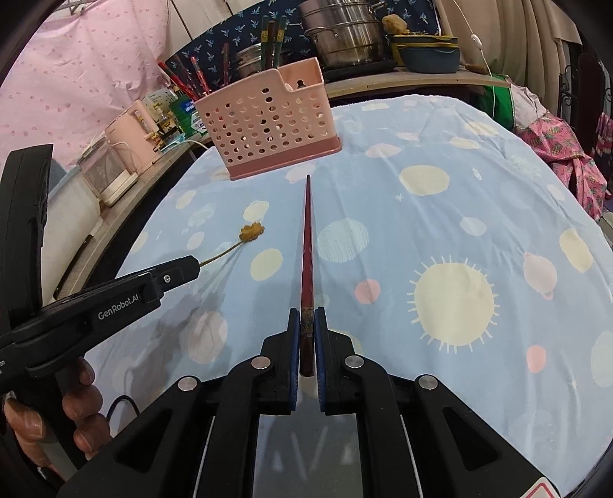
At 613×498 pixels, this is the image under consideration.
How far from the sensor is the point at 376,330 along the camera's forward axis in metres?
0.14

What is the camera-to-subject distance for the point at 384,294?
6.18 inches

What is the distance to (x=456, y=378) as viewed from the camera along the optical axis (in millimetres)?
105

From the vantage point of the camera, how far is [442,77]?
457mm

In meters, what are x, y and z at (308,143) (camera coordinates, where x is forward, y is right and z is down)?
(0.310, 0.001, -0.162)

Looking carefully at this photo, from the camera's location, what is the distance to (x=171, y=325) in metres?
0.20

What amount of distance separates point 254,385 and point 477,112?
0.53m

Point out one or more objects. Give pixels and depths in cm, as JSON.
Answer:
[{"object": "spoon", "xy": [245, 238], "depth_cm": 24.1}, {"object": "cloth", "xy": [441, 230], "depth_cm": 17.2}]

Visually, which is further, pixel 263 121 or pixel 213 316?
pixel 263 121

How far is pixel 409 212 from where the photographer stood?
7.68 inches

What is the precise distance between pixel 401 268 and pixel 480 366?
9.1cm

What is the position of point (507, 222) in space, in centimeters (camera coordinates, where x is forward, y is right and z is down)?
(15.2, 17.5, -3.1)

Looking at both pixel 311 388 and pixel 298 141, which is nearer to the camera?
pixel 311 388

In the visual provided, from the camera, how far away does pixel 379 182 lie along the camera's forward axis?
0.770 ft

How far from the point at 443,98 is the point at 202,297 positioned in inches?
24.46

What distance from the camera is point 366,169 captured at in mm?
257

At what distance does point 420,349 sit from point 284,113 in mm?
307

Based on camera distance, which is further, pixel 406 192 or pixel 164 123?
pixel 164 123
